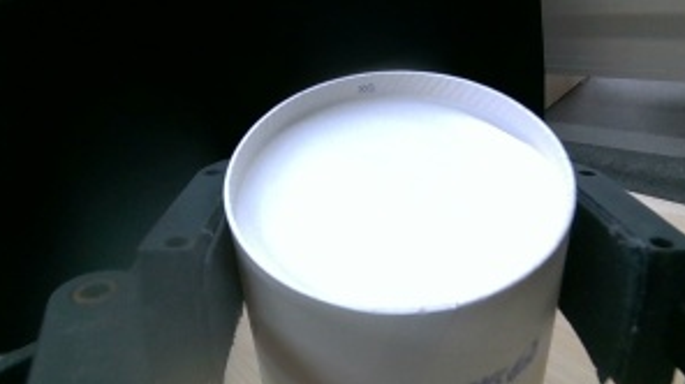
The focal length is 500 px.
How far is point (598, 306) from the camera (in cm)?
8.1
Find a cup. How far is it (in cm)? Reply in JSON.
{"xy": [403, 232], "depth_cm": 7.7}
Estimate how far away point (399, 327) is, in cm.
6.5
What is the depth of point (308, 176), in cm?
8.5
